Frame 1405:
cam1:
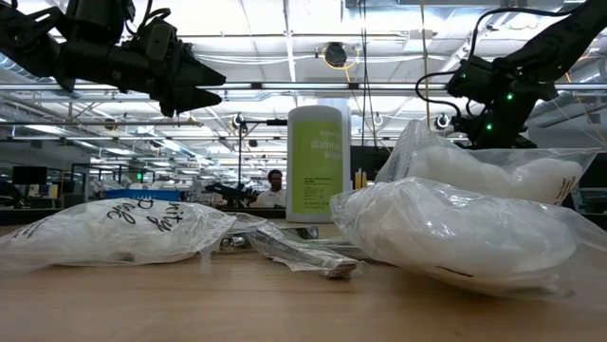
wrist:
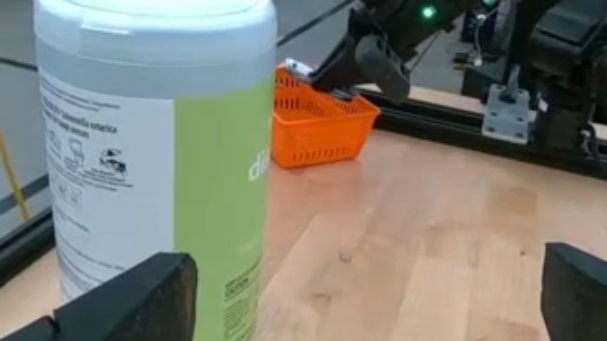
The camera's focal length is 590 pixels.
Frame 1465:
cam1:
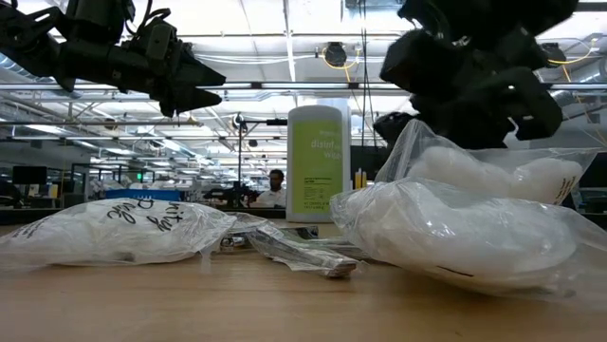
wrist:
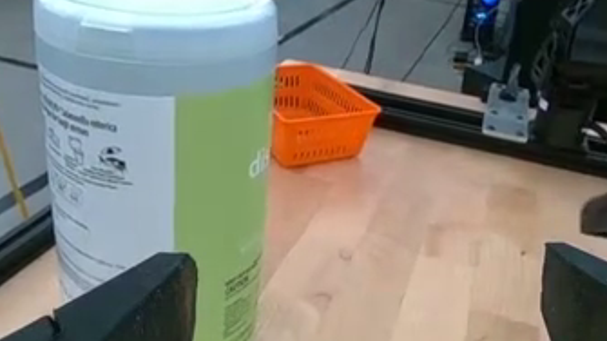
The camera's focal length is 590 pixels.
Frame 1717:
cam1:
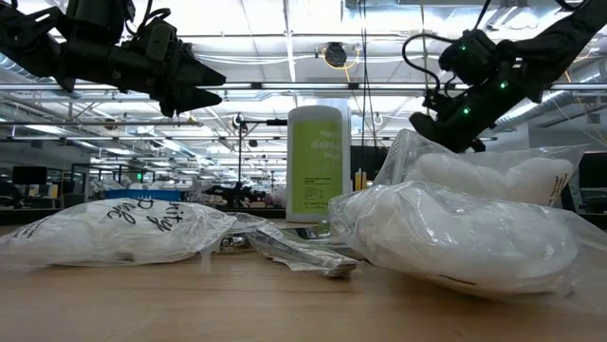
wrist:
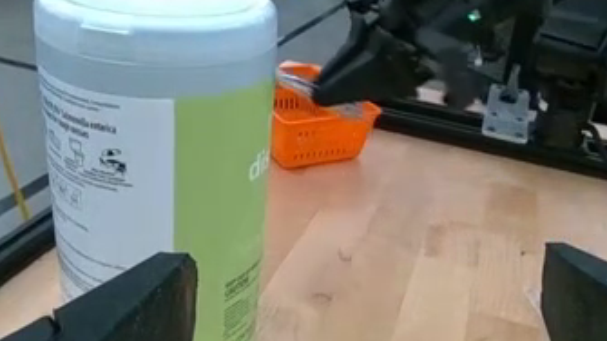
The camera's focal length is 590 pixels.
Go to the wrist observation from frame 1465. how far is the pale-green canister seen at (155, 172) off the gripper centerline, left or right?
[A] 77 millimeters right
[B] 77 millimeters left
[B] 77 millimeters left
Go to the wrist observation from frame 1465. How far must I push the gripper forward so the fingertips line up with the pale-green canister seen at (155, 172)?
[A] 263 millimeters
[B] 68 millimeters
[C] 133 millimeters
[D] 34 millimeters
[C] 133 millimeters
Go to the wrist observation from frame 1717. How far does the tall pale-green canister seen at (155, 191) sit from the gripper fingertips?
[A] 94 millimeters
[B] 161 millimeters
[B] 161 millimeters
